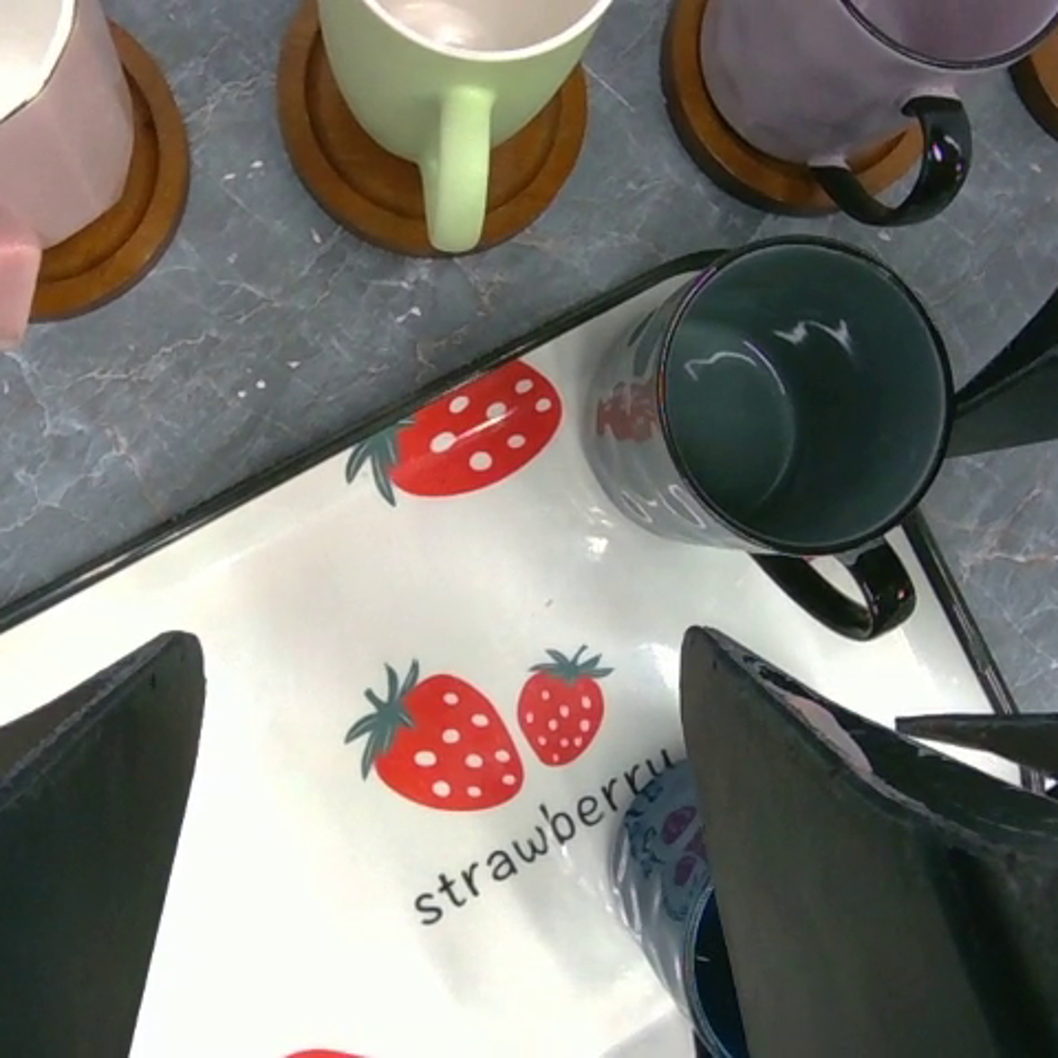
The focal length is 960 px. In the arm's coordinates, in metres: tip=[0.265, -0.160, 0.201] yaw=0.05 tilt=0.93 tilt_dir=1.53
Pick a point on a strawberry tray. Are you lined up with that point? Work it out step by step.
Strawberry tray: pixel (444, 726)
Spot straight below the gripper: (373, 607)
Error right in the picture: about 0.025 m
Error up in the picture: about -0.043 m
Picture right, in the arm's axes = (cos(yaw), sin(yaw)) = (cos(0.05), sin(0.05)) = (0.999, 0.050)
Picture up, in the arm's axes = (-sin(yaw), cos(yaw)) = (-0.050, 0.999)
Move = error right * picture right + error up * picture up = 0.025 * (0.999, 0.050) + (-0.043) * (-0.050, 0.999) = (0.027, -0.042) m
Goal = tip + move = (0.265, -0.160) + (0.027, -0.042) = (0.292, -0.202) m
Length of the move = sqrt(0.027^2 + (-0.042)^2) = 0.050 m
Lined up (within 0.02 m)? 0.050 >= 0.02, so no
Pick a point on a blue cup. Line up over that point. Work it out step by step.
Blue cup: pixel (657, 858)
Spot straight below the gripper: (373, 607)
Error right in the picture: about 0.087 m
Error up in the picture: about -0.078 m
Picture right, in the arm's axes = (cos(yaw), sin(yaw)) = (cos(0.05), sin(0.05)) = (0.999, 0.050)
Picture up, in the arm's axes = (-sin(yaw), cos(yaw)) = (-0.050, 0.999)
Move = error right * picture right + error up * picture up = 0.087 * (0.999, 0.050) + (-0.078) * (-0.050, 0.999) = (0.091, -0.074) m
Goal = tip + move = (0.265, -0.160) + (0.091, -0.074) = (0.356, -0.234) m
Length of the move = sqrt(0.091^2 + (-0.074)^2) = 0.117 m
Already lined up (within 0.02 m)? 0.117 >= 0.02, so no
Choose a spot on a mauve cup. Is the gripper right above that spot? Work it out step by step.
Mauve cup: pixel (827, 71)
Spot straight below the gripper: (373, 607)
Error right in the picture: about 0.132 m
Error up in the picture: about 0.163 m
Picture right, in the arm's axes = (cos(yaw), sin(yaw)) = (cos(0.05), sin(0.05)) = (0.999, 0.050)
Picture up, in the arm's axes = (-sin(yaw), cos(yaw)) = (-0.050, 0.999)
Move = error right * picture right + error up * picture up = 0.132 * (0.999, 0.050) + 0.163 * (-0.050, 0.999) = (0.124, 0.169) m
Goal = tip + move = (0.265, -0.160) + (0.124, 0.169) = (0.389, 0.009) m
Length of the move = sqrt(0.124^2 + 0.169^2) = 0.210 m
Lined up (within 0.02 m)? 0.210 >= 0.02, so no
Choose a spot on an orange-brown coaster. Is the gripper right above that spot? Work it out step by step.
Orange-brown coaster: pixel (100, 263)
Spot straight below the gripper: (373, 607)
Error right in the picture: about -0.092 m
Error up in the picture: about 0.116 m
Picture right, in the arm's axes = (cos(yaw), sin(yaw)) = (cos(0.05), sin(0.05)) = (0.999, 0.050)
Picture up, in the arm's axes = (-sin(yaw), cos(yaw)) = (-0.050, 0.999)
Move = error right * picture right + error up * picture up = -0.092 * (0.999, 0.050) + 0.116 * (-0.050, 0.999) = (-0.098, 0.111) m
Goal = tip + move = (0.265, -0.160) + (-0.098, 0.111) = (0.167, -0.049) m
Length of the move = sqrt((-0.098)^2 + 0.111^2) = 0.148 m
Lined up (within 0.02 m)? 0.148 >= 0.02, so no
